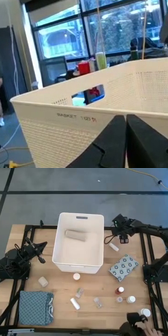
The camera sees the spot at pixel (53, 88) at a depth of 37 cm.
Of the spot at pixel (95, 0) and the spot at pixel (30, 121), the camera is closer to the spot at pixel (30, 121).
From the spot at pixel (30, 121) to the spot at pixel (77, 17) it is 428 cm.
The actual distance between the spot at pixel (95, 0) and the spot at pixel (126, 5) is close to 58 cm.
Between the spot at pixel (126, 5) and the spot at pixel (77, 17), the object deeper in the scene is the spot at pixel (77, 17).
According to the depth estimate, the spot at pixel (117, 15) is 391 cm from the camera.
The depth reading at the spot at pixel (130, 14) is 377 cm.
